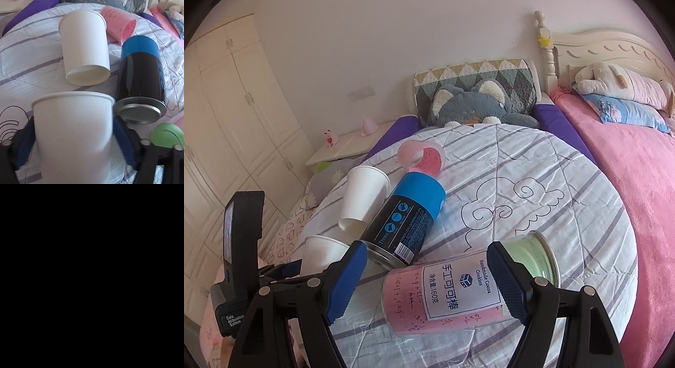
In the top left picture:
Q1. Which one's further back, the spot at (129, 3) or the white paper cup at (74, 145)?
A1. spot at (129, 3)

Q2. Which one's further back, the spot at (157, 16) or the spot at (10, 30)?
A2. spot at (157, 16)

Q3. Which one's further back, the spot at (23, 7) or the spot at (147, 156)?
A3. spot at (23, 7)

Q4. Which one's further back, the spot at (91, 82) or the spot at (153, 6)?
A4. spot at (153, 6)

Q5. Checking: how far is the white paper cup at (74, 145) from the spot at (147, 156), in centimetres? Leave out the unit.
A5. 4.8

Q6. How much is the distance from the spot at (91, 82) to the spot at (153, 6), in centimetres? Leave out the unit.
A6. 116.6

